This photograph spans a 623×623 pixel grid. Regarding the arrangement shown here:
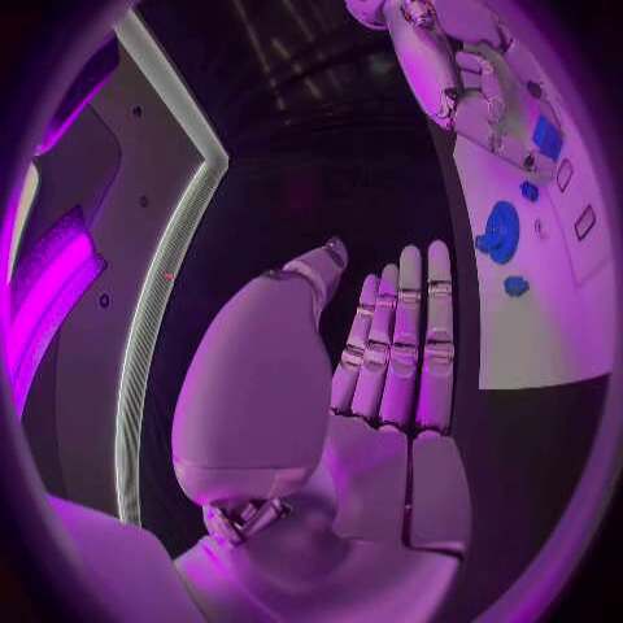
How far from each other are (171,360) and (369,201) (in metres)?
1.464

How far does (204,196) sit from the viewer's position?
1394mm

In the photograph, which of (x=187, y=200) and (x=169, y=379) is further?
(x=187, y=200)

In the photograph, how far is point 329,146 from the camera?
97.0 cm

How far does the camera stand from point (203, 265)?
1093 mm

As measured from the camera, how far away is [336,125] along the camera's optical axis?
3.359 ft

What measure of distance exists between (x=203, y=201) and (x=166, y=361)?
1.227 m

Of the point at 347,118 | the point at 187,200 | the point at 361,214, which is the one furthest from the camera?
the point at 187,200

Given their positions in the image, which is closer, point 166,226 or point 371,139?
point 371,139

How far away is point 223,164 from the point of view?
150.5 centimetres

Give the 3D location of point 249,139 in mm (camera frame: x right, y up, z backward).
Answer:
(-636, 1345, -1323)

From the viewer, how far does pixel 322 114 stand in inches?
40.00

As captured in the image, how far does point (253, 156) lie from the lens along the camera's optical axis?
1297 mm

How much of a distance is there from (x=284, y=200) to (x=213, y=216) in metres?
0.745

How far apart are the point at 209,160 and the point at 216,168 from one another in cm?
10.5

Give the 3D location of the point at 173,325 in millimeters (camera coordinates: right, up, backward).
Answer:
(-1066, -85, -1057)

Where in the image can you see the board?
(544, 323)

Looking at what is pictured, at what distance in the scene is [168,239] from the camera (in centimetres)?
115.8
